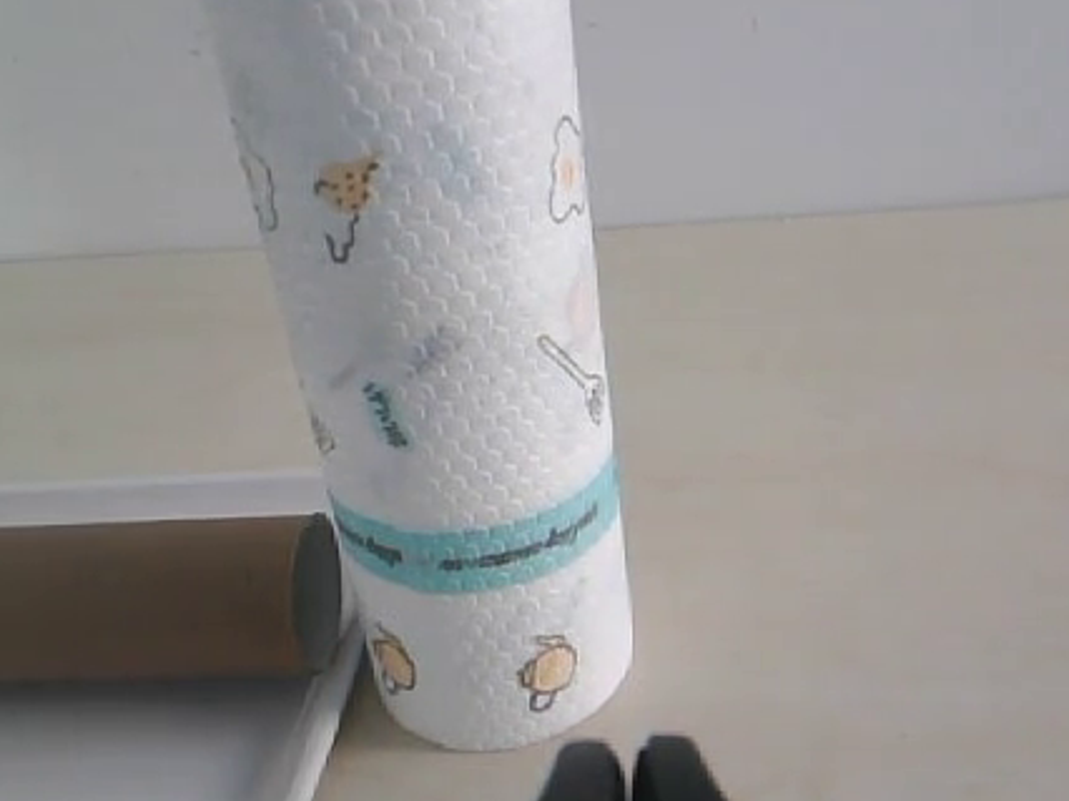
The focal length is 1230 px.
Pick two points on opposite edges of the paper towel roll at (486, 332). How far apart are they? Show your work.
Real size ≈ 7.6 cm
Endpoints: (294, 353), (598, 321)
Apparent size = √((598 - 294)² + (353 - 321)²) = 306 px
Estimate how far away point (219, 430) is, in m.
0.534
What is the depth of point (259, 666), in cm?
37.4
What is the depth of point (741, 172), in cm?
65.7
